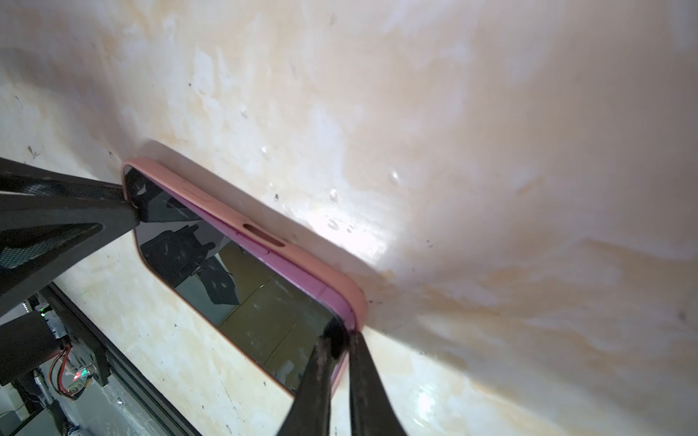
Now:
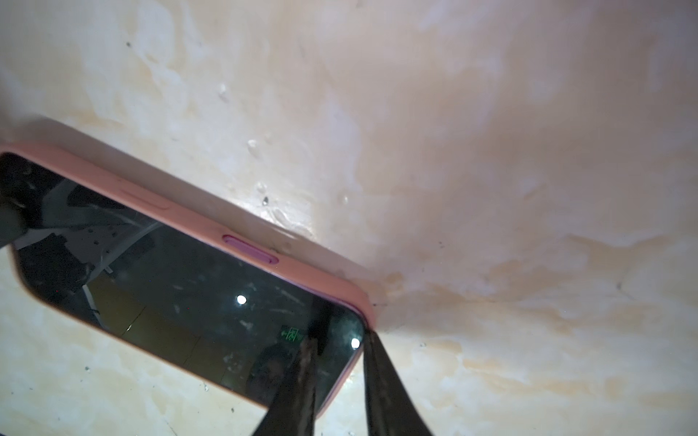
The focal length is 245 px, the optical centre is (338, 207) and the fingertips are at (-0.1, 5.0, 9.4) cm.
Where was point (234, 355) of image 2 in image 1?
[253, 331]
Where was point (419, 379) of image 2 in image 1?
[423, 391]
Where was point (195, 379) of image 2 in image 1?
[234, 349]
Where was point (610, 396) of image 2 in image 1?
out of view
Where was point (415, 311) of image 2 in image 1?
[410, 313]
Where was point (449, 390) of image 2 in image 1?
[458, 413]
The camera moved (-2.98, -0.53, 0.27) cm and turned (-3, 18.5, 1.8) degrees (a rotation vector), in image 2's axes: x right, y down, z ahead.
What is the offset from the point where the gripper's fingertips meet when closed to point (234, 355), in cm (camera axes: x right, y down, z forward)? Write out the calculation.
In image 1: (253, 331)
Lens distortion: small
Corrected for the turn = (253, 331) rotated by (3, -18.5, -1.8) degrees = (158, 341)
Shift in x = 158 - 234 = -76 px
Pixels from centre = 158 - 338 = -180 px
Depth = (focal length * move right - pixels from centre * move ahead) / shift = (245 * (-2.98) - (-180) * 0.27) / (-76) = (-730.1 - (-48.6)) / (-76) = -681.5 / (-76) = 9.0 cm
Right of the camera ~ -3.8 cm
Down from the camera ~ 5.1 cm
Offset = (right, down, depth) - fingertips = (-3.8, 5.1, 9.0) - (-0.1, 5.0, 9.4) = (-3.7, 0.1, -0.4) cm
Between the fingers? maybe
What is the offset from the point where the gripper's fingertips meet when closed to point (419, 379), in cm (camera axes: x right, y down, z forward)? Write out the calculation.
In image 1: (423, 391)
Lens distortion: small
Corrected for the turn = (423, 391) rotated by (3, -18.5, -1.8) degrees = (344, 361)
Shift in x = 344 - 419 = -75 px
Pixels from centre = 344 - 338 = 6 px
Depth = (focal length * move right - pixels from centre * move ahead) / shift = (245 * (-2.98) - 6 * 0.27) / (-75) = (-730.1 - 1.62) / (-75) = -731.72 / (-75) = 9.8 cm
Right of the camera ~ 3.2 cm
Down from the camera ~ 6.5 cm
Offset = (right, down, depth) - fingertips = (3.2, 6.5, 9.8) - (-0.1, 5.0, 9.4) = (3.3, 1.5, 0.4) cm
Between the fingers? maybe
